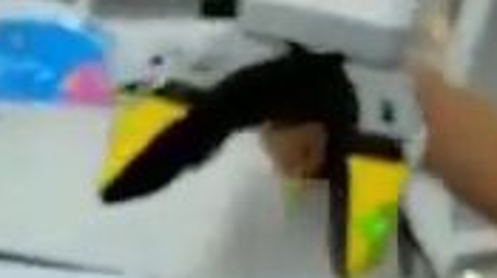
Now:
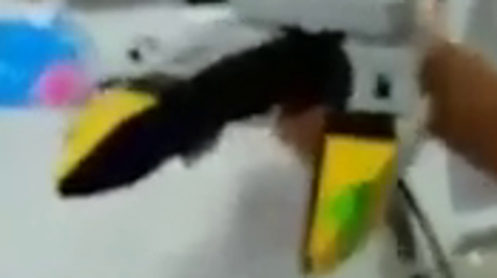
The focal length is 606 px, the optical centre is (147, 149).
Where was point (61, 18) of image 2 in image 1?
[90, 22]
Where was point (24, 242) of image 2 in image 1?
[59, 216]
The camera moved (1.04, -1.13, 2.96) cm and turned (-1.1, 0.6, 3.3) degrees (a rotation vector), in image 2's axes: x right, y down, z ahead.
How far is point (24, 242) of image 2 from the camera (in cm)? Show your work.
In image 1: (59, 216)
Lens distortion: small
With the camera's turn undone = (59, 216) rotated by (1.1, -0.6, -3.3) degrees = (56, 209)
Shift in y = 209 − 242 = -33 px
Pixels from centre = 209 − 149 = 60 px
Depth = (focal length × move down − pixels from centre × move ahead) ÷ shift = (606 × (-1.13) − 60 × 2.96) ÷ (-33) = (-684.78 − 177.6) ÷ (-33) = -862.38 ÷ (-33) = 26.1 cm
